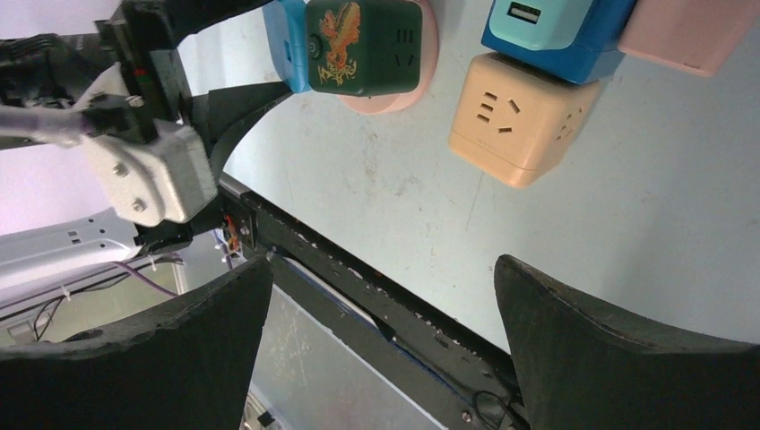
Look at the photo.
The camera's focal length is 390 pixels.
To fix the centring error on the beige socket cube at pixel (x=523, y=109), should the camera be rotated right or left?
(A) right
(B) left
A
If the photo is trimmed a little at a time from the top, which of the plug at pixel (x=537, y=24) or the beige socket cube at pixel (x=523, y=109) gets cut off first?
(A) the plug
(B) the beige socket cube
A
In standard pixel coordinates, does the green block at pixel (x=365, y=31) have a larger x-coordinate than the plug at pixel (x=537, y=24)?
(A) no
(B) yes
A
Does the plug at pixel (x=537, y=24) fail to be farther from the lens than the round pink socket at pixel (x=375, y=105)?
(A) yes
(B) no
A
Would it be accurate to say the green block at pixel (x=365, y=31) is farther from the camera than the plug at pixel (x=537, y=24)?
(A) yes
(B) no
A
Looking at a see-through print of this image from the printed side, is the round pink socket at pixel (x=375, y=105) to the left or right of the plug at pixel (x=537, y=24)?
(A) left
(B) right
A
